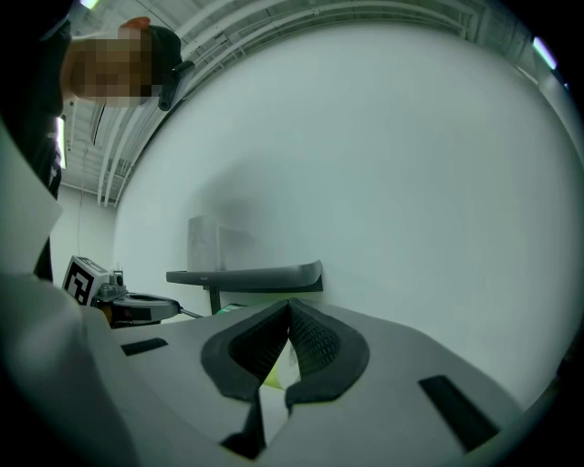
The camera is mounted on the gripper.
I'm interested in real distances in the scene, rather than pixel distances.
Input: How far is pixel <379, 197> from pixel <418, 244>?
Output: 9.4 centimetres
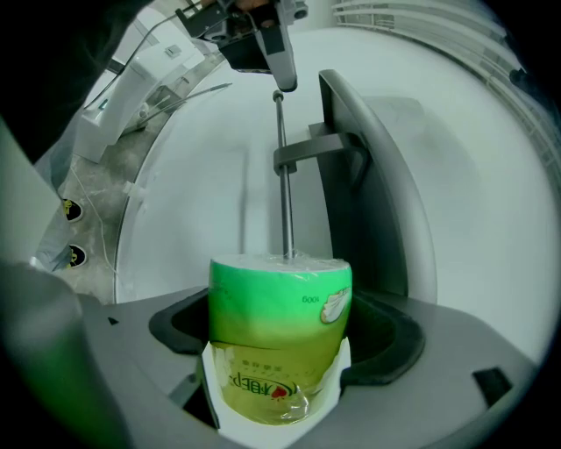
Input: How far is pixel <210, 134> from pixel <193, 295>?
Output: 44.0 centimetres
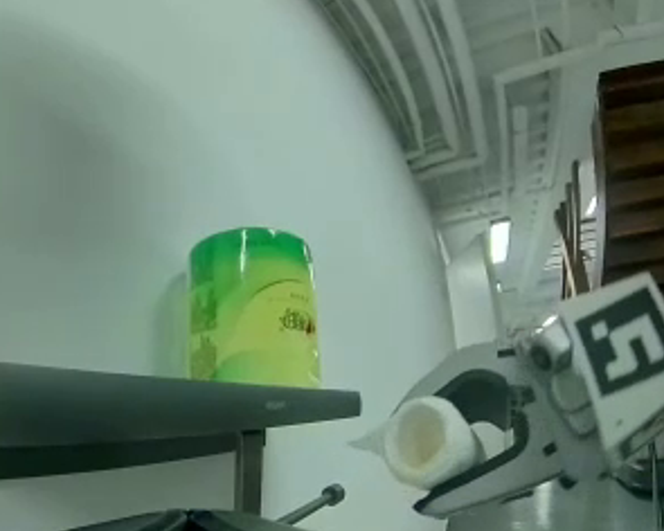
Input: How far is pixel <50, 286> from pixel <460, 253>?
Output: 412.2 centimetres
